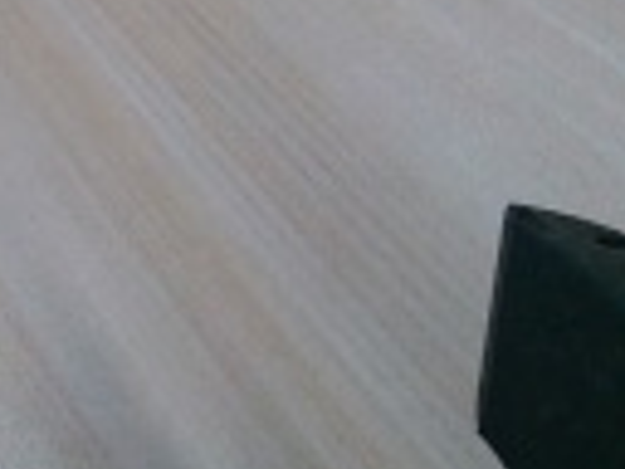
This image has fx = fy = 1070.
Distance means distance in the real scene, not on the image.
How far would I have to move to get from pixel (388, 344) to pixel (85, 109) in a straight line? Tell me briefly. Straight-line distance, pixel (388, 344) to pixel (85, 109): 0.061 m.
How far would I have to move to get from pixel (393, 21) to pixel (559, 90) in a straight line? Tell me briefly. Straight-line distance, pixel (393, 21) to pixel (559, 90): 0.027 m.
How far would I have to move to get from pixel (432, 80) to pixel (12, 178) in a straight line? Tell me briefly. Straight-line distance, pixel (432, 80) to pixel (12, 178): 0.066 m.
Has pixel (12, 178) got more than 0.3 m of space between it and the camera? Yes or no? No.
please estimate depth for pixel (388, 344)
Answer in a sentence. The z-distance from the camera to pixel (388, 344) is 0.146 m.
